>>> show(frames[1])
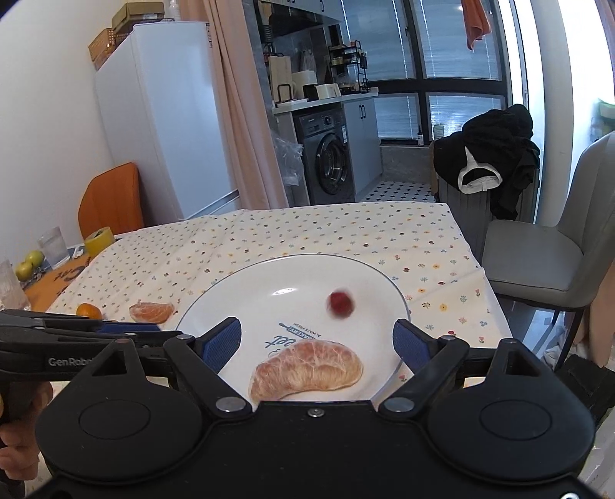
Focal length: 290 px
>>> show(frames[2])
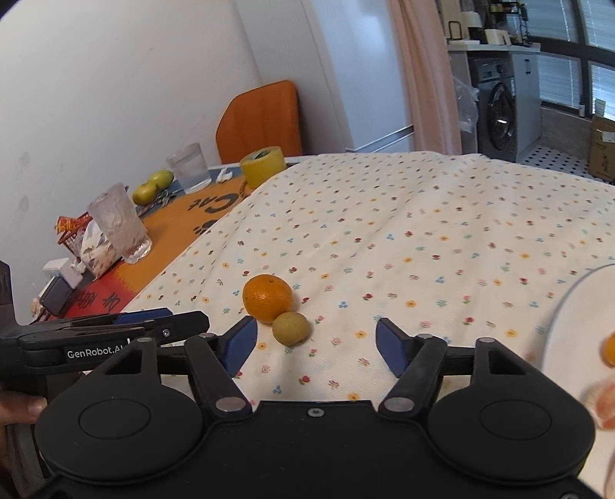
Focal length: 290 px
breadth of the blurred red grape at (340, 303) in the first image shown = 2.6 centimeters
